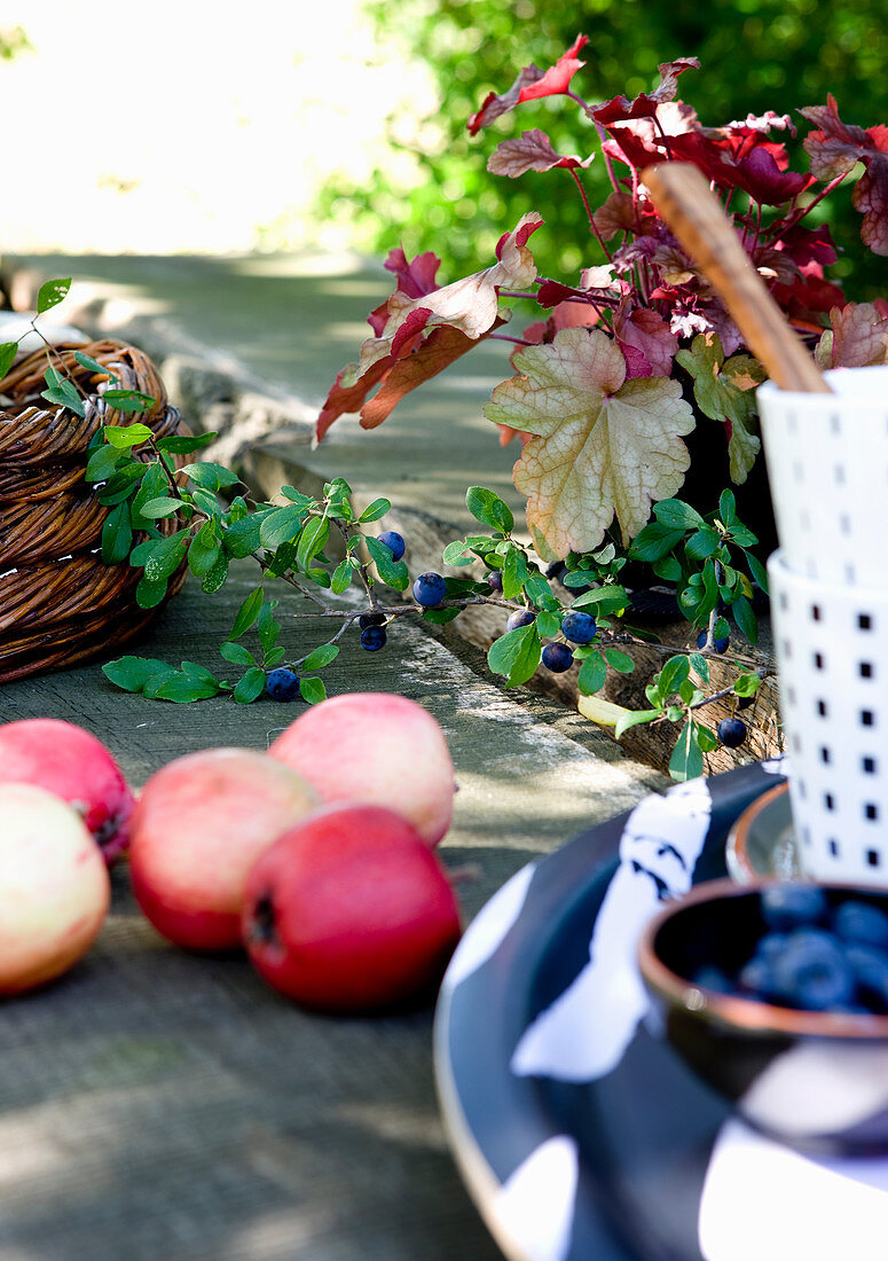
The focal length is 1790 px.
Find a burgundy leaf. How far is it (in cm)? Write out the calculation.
Location: (531, 87)
Endpoints: (468, 126), (587, 42)
Apparent size = sqrt((587 - 468)**2 + (126 - 42)**2) = 146 px
Real size ~ 6.2 cm
Distance = focal length * real size / apparent size = 1790 * 6.2 / 146 = 76.0 cm
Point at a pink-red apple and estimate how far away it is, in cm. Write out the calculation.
Location: (350, 911)
Endpoints: (245, 907), (457, 915)
Apparent size = sqrt((457 - 245)**2 + (915 - 907)**2) = 212 px
Real size ~ 6.1 cm
Distance = focal length * real size / apparent size = 1790 * 6.1 / 212 = 51.5 cm
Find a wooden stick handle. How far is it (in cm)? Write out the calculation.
Location: (732, 273)
Endpoints: (659, 164), (810, 391)
Apparent size = sqrt((810 - 659)**2 + (391 - 164)**2) = 273 px
Real size ~ 7.3 cm
Distance = focal length * real size / apparent size = 1790 * 7.3 / 273 = 47.9 cm
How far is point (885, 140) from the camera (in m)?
0.743
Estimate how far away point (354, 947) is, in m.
0.507
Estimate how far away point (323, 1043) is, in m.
0.518
